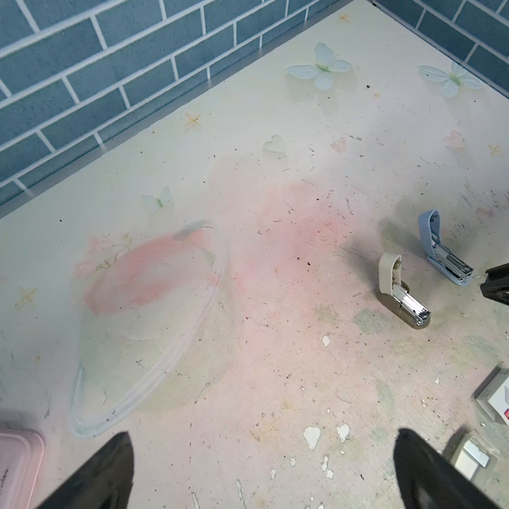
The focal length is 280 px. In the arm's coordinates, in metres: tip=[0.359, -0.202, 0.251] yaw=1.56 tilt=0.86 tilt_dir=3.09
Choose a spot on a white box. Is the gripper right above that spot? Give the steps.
White box: at (508, 391)
Spot straight below the gripper: (247, 415)
Error right in the image ≈ 0.298 m
Error up in the image ≈ 0.022 m
Image right, in the arm's axes = (cos(yaw), sin(yaw)) = (cos(1.56), sin(1.56)) = (0.011, 1.000)
Image up, in the arm's axes = (-sin(yaw), cos(yaw)) = (-1.000, 0.011)
Move = error right * image right + error up * image up = 0.298 * (0.011, 1.000) + 0.022 * (-1.000, 0.011) = (-0.019, 0.298) m
Target = tip + move = (0.359, -0.202) + (-0.019, 0.298) = (0.340, 0.096) m
Distance to move = sqrt((-0.019)^2 + 0.298^2) = 0.299 m
Lined up (within 0.02 m)? 0.299 >= 0.02, so no
